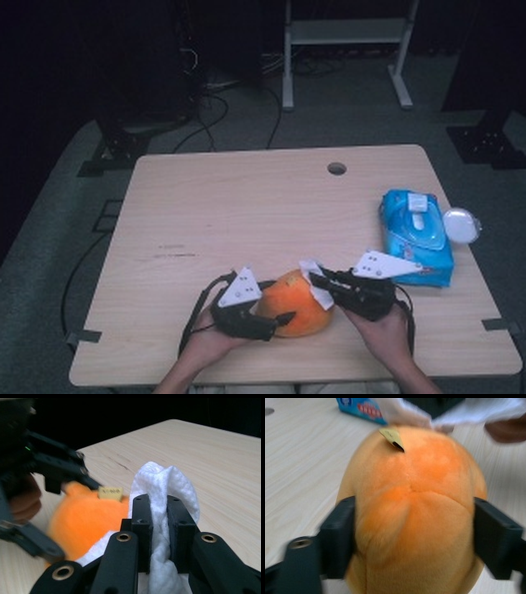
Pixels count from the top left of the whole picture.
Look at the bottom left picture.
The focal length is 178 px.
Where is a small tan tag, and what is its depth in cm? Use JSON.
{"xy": [111, 494], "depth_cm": 14.6}
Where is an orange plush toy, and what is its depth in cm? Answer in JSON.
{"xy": [82, 520], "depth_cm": 11.8}
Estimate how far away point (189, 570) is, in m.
0.074
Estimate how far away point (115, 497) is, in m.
0.142
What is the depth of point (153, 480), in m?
0.104
